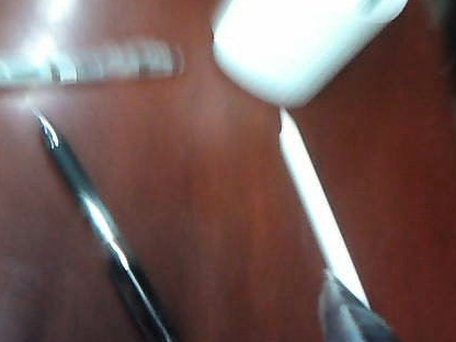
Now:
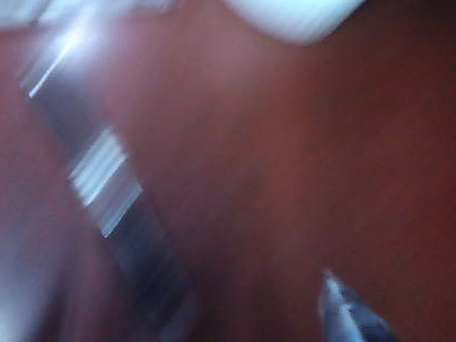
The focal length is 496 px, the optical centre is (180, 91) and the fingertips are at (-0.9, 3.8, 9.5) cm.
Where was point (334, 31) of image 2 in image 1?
[314, 98]
